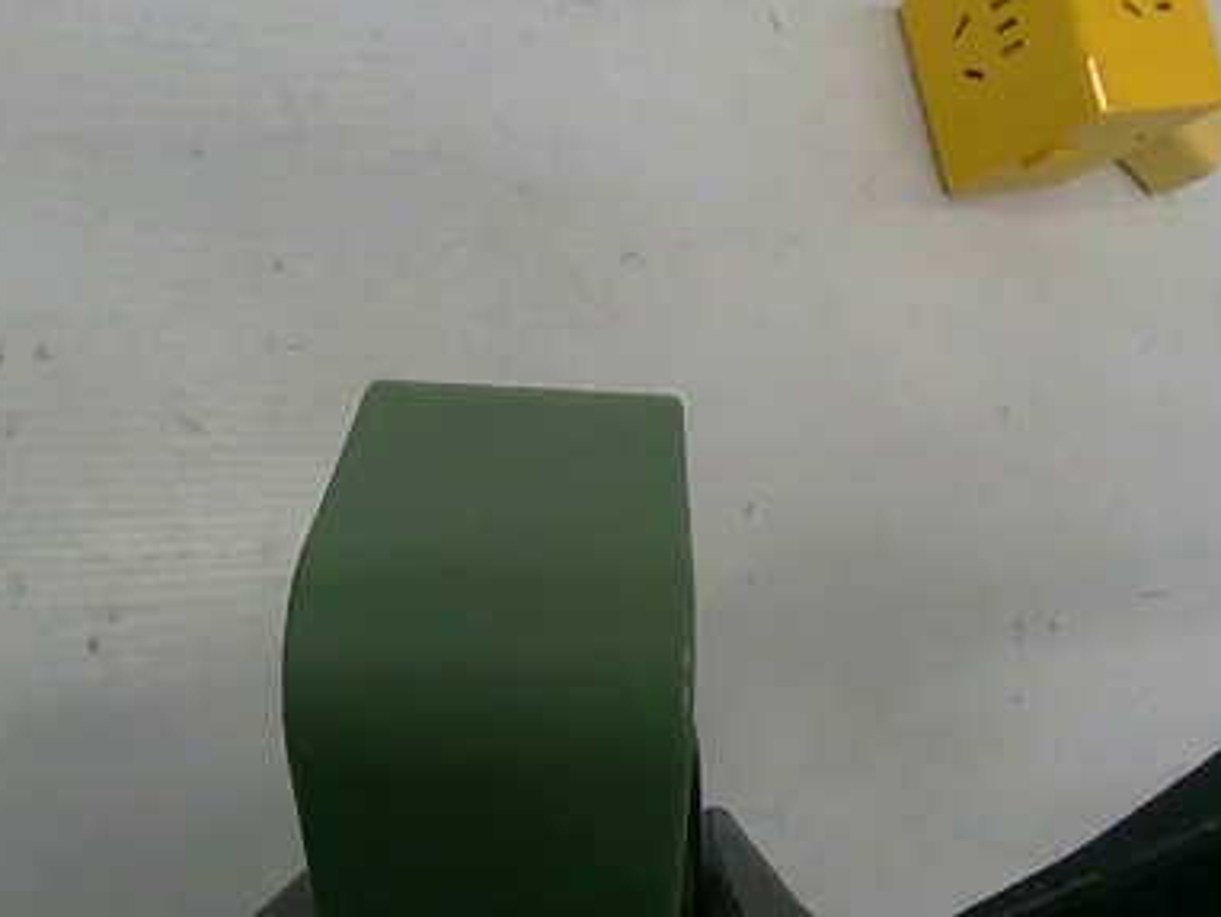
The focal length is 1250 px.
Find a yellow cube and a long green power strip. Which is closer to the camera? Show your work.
Yellow cube: at (1059, 49), depth ~ 32.4 cm
Long green power strip: at (490, 608), depth ~ 8.6 cm
Compare the depths: 8.6 < 32.4
Closer to the camera: long green power strip
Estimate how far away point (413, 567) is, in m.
0.088
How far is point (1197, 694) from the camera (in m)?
0.408
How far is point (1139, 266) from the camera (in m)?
0.412
